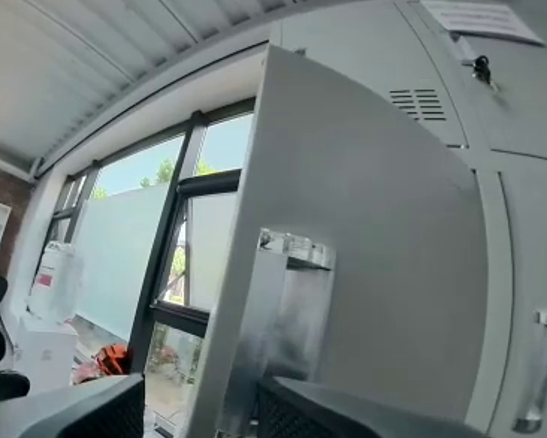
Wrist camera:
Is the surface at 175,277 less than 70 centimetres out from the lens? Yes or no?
no
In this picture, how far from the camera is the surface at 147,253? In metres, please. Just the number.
1.401
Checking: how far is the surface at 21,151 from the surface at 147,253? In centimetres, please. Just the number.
363.2
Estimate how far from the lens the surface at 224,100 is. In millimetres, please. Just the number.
1607
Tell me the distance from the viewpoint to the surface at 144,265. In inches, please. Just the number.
54.0
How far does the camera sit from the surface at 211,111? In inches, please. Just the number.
66.8
